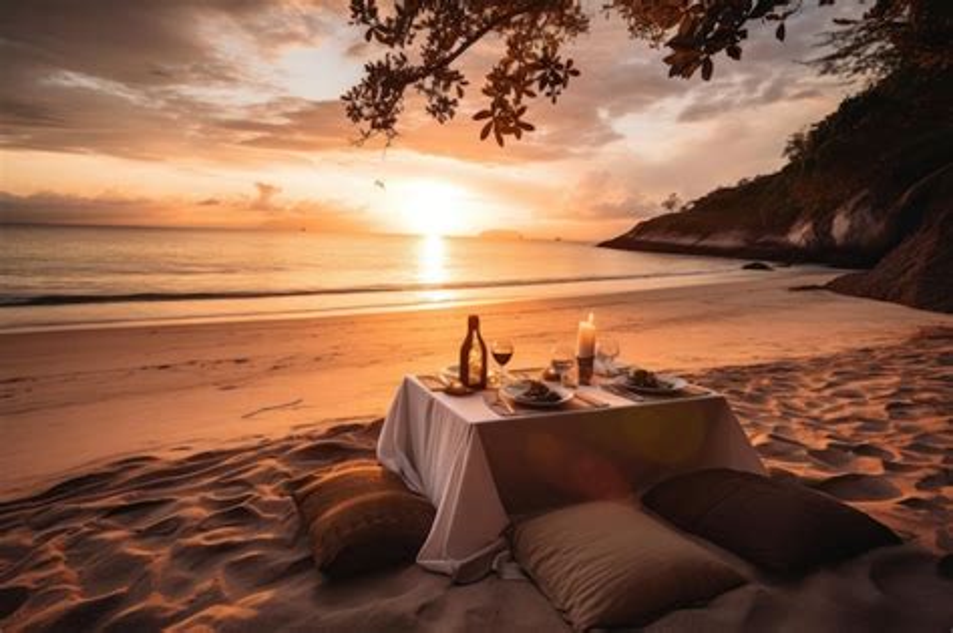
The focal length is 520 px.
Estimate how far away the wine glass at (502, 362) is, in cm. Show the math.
Endpoints: (497, 339), (510, 381)
Physical size: about 26.1 cm
Size in the image = sqrt((510 - 497)^2 + (381 - 339)^2) = 44 px
Distance from the camera = focal length * physical size / size in the image = 520 * 26.1 / 44 = 308.5 cm
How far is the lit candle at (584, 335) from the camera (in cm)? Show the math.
Endpoints: (589, 312), (587, 357)
Physical size: about 26.3 cm
Size in the image = sqrt((589 - 587)^2 + (357 - 312)^2) = 45 px
Distance from the camera = focal length * physical size / size in the image = 520 * 26.3 / 45 = 303.9 cm
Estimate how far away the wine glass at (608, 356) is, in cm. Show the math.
Endpoints: (608, 337), (606, 375)
Physical size: about 24.8 cm
Size in the image = sqrt((608 - 606)^2 + (375 - 337)^2) = 38 px
Distance from the camera = focal length * physical size / size in the image = 520 * 24.8 / 38 = 339.4 cm
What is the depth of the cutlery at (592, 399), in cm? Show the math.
Endpoints: (575, 393), (607, 407)
Physical size: about 18.4 cm
Size in the image = sqrt((607 - 575)^2 + (407 - 393)^2) = 35 px
Distance from the camera = focal length * physical size / size in the image = 520 * 18.4 / 35 = 273.4 cm
